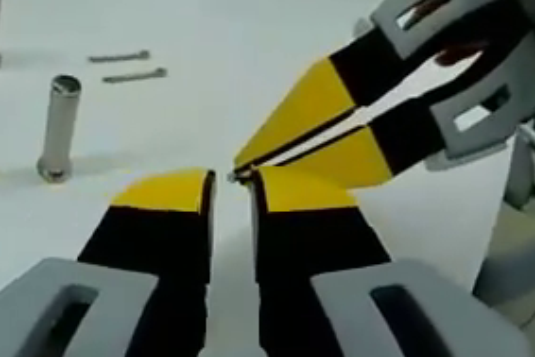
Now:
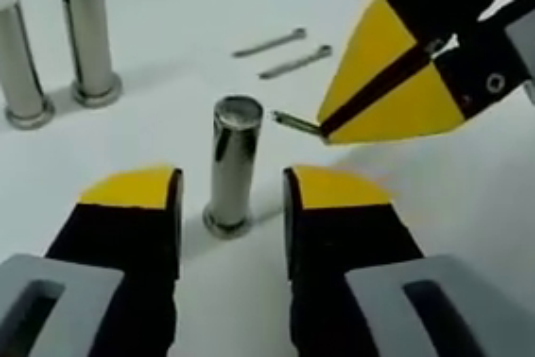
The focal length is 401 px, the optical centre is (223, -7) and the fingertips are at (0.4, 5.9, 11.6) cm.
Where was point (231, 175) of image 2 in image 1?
[56, 131]
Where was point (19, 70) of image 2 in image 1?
out of view
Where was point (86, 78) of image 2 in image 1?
out of view
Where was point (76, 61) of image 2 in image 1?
out of view
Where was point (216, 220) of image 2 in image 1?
[46, 168]
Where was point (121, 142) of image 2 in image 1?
out of view
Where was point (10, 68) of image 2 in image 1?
out of view
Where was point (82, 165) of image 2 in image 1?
out of view
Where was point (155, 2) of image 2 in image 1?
[47, 2]
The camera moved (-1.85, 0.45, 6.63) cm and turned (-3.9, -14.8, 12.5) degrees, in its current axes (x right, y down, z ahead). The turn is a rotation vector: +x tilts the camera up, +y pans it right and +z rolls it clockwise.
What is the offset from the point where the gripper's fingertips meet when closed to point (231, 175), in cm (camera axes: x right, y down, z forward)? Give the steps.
Match in image 1: (56, 131)
Lens distortion: too large to triangulate
Depth ≈ 11.4 cm
Right of the camera ≈ 0.3 cm
Down from the camera ≈ 5.6 cm
From the fingertips = (right, down, depth) - fingertips = (0.3, 5.6, 11.4) - (0.4, 5.9, 11.6) = (-0.1, -0.3, -0.2) cm
Between the fingers? yes
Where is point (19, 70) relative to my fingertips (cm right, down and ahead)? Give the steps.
Match in image 1: out of view, so can't triangulate
Depth ≈ 15.6 cm
Right of the camera ≈ -8.8 cm
Down from the camera ≈ 3.4 cm
From the fingertips = (right, down, depth) - fingertips = (-8.8, 3.4, 15.6) - (0.4, 5.9, 11.6) = (-9.2, -2.5, 4.0) cm
Between the fingers? no
